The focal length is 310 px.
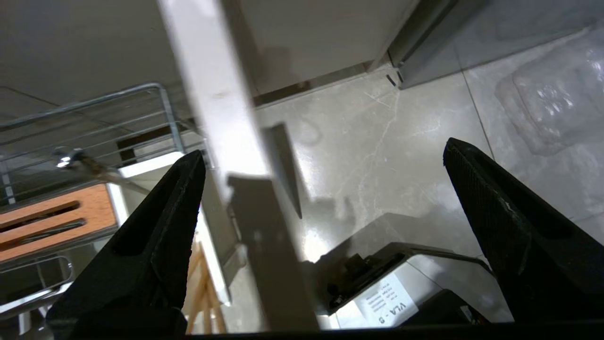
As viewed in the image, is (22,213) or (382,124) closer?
(22,213)

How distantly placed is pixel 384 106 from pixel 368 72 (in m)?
0.11

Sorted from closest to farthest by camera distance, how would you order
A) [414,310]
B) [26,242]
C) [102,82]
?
[26,242]
[102,82]
[414,310]

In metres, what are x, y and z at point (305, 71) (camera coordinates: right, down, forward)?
(0.008, -0.236, 0.713)

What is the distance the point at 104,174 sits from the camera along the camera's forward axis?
290mm

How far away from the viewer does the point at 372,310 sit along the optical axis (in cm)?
61.1

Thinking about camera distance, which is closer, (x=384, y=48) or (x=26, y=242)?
(x=26, y=242)

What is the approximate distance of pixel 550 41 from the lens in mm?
817

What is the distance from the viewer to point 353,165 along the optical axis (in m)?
0.89

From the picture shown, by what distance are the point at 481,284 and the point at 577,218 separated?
550 mm

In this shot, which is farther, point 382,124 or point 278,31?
point 382,124

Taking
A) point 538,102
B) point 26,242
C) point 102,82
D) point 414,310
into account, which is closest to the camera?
point 26,242

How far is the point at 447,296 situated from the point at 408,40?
0.55 meters

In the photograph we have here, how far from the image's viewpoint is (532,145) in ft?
2.91

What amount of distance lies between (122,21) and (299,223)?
0.65 meters

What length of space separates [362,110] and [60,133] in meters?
0.70

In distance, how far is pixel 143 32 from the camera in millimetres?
400

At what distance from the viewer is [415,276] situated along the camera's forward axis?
2.022ft

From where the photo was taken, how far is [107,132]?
0.63m

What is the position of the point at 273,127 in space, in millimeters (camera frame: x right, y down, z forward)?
(-80, -131, 883)

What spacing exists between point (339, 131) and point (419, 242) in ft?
1.30

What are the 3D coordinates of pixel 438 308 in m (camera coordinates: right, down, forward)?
(0.273, 0.271, 0.612)

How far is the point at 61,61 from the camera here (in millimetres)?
397
